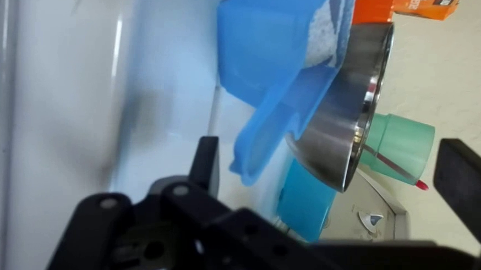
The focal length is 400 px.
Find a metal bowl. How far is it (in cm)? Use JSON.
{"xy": [327, 147], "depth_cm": 24.4}
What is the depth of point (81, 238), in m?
0.093
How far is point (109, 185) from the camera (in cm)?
13.2
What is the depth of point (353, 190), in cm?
64.5
